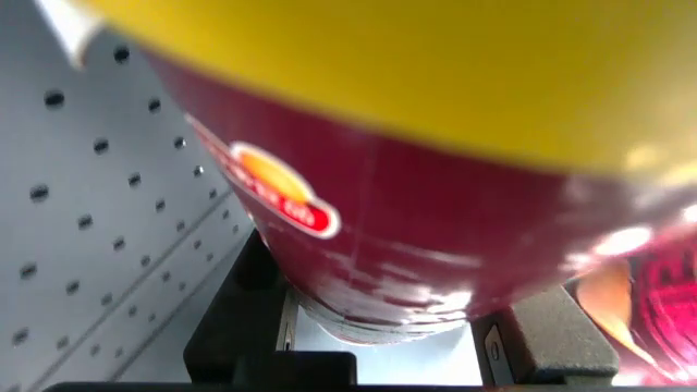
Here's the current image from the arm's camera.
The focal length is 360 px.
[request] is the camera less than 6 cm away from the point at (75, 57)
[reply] no
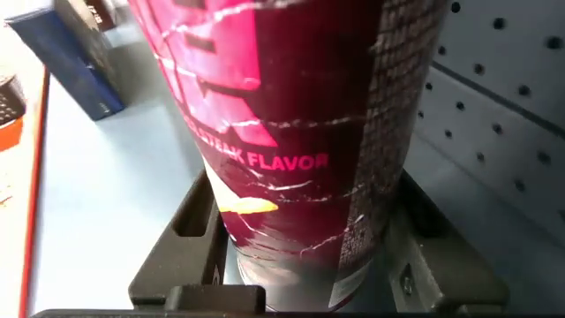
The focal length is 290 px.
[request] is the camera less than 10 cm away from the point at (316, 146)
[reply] yes
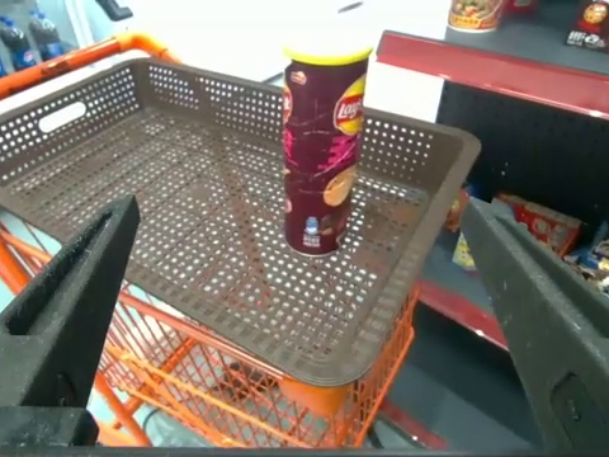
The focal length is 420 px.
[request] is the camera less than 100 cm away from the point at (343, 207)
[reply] yes
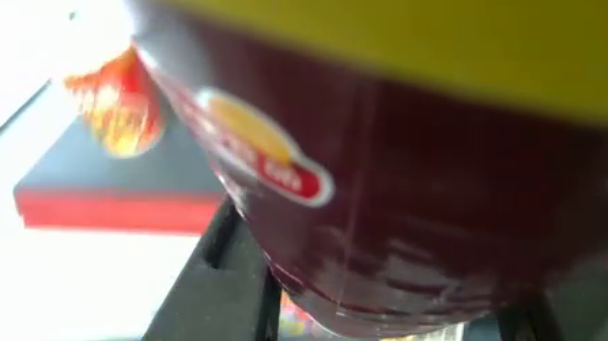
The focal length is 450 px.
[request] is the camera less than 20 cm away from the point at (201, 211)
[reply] no
